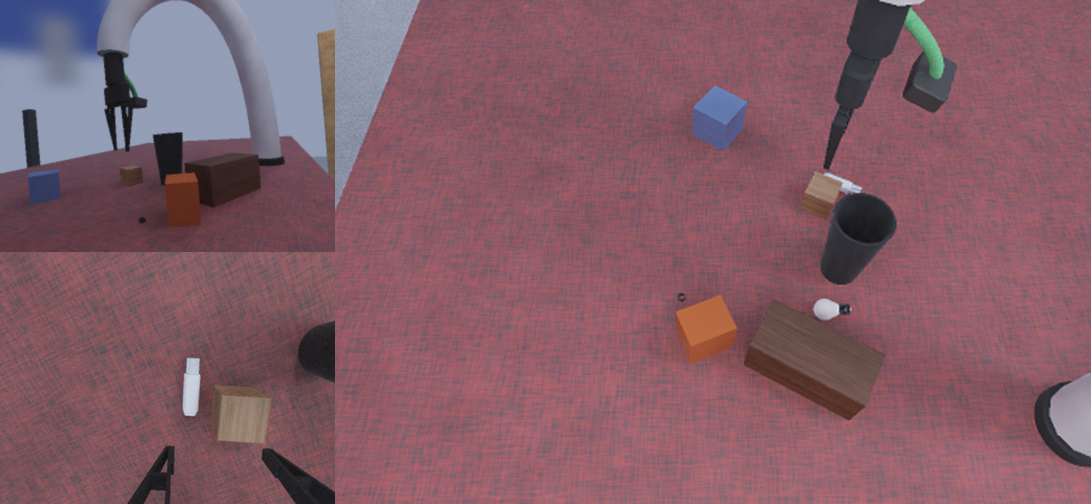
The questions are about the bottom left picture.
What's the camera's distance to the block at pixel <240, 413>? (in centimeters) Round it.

15 cm.

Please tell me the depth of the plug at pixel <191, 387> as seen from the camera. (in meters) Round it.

0.18 m.

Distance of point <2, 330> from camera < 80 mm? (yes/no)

No.

